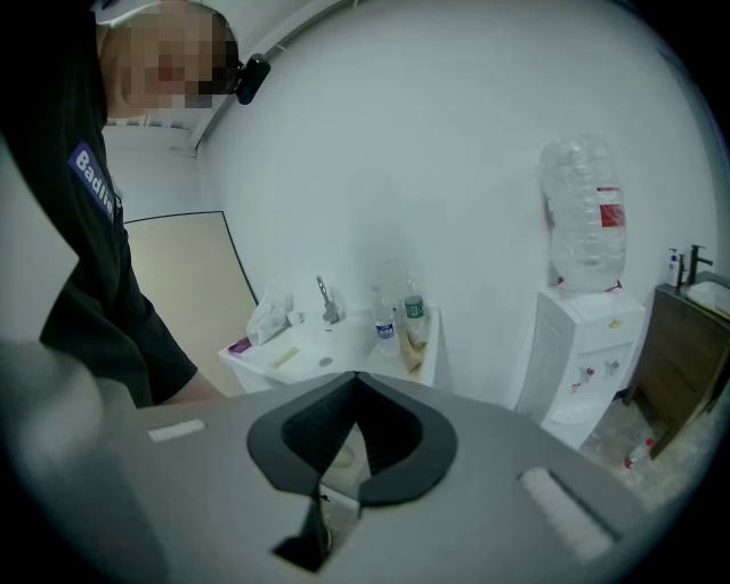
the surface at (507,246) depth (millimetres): 503
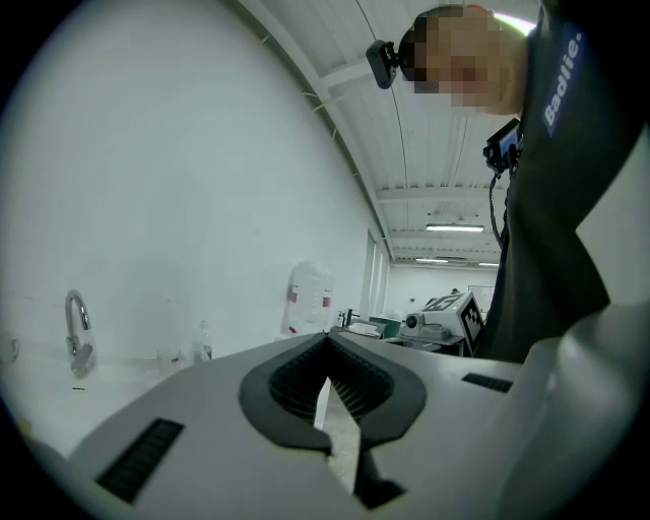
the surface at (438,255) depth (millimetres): 3690
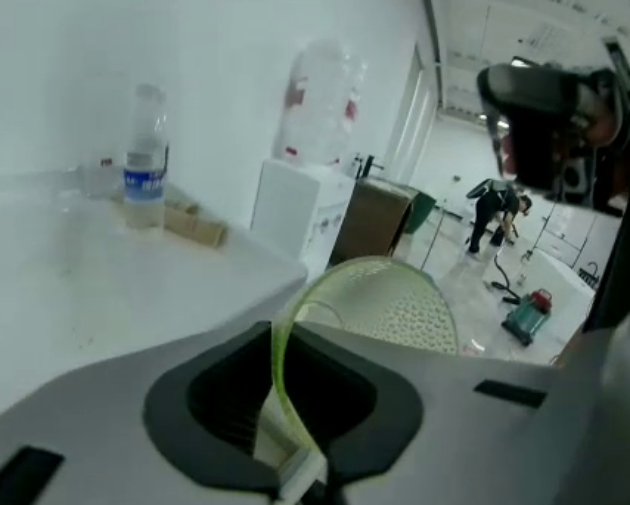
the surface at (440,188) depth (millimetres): 4807
